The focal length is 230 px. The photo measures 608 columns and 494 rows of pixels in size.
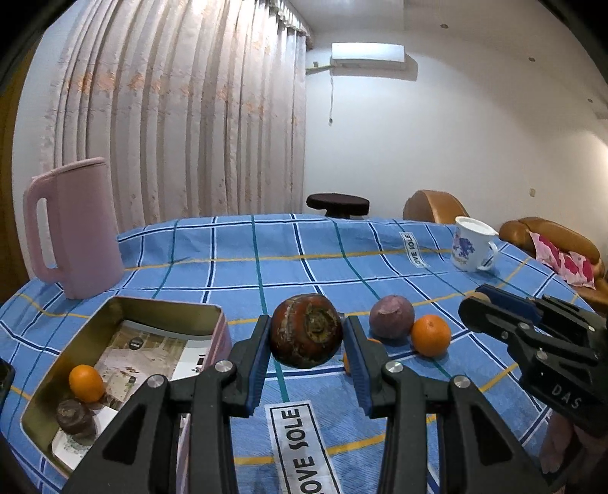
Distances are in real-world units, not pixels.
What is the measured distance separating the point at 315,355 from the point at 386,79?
2824 mm

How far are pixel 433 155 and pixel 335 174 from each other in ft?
3.731

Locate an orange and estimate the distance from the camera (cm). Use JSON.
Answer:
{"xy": [430, 336], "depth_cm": 19.8}

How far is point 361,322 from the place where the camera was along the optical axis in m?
0.263

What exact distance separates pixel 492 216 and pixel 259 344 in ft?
9.785

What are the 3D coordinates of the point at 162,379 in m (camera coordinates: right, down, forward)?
(-0.052, 0.042, 0.064)

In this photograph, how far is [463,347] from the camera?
0.695ft

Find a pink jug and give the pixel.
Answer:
(76,228)

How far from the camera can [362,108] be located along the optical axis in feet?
6.910

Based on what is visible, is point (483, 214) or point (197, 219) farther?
point (483, 214)

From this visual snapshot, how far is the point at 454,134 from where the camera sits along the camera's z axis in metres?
1.870

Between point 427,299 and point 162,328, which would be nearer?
point 162,328

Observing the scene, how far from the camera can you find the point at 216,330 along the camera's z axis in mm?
173

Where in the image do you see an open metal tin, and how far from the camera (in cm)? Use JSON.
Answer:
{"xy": [125, 312], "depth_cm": 20.4}

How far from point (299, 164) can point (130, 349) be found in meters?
2.496

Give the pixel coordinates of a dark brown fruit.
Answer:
(75, 418)

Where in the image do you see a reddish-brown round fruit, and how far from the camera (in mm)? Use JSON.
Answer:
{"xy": [306, 336], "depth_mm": 104}

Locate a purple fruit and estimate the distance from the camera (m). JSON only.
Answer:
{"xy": [391, 317], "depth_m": 0.215}

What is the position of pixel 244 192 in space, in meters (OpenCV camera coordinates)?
(-0.454, -0.515, 1.641)

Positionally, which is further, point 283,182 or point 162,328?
point 283,182

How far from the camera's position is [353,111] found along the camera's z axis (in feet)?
7.074

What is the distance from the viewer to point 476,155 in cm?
187.0

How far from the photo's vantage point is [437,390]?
0.065m
